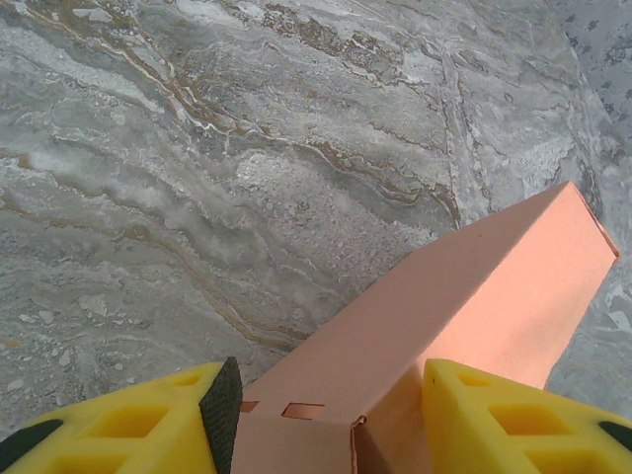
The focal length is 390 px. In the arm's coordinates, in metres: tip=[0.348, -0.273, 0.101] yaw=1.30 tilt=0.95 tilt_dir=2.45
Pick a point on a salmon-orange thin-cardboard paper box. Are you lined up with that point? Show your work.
Salmon-orange thin-cardboard paper box: at (492, 298)
Spot straight below the gripper: (222, 389)
Offset right in the image: about 0.052 m
Offset up in the image: about 0.025 m
Image right, in the arm's axes = (cos(yaw), sin(yaw)) = (cos(1.30), sin(1.30)) = (0.267, 0.964)
Image up, in the arm's axes = (-sin(yaw), cos(yaw)) = (-0.964, 0.267)
Move = offset right * image right + offset up * image up = 0.052 * (0.267, 0.964) + 0.025 * (-0.964, 0.267) = (-0.010, 0.057) m
New position = tip + move = (0.348, -0.273) + (-0.010, 0.057) = (0.338, -0.216) m
Distance to move = sqrt((-0.010)^2 + 0.057^2) = 0.058 m
Lined up (within 0.02 m)? 0.058 >= 0.02, so no
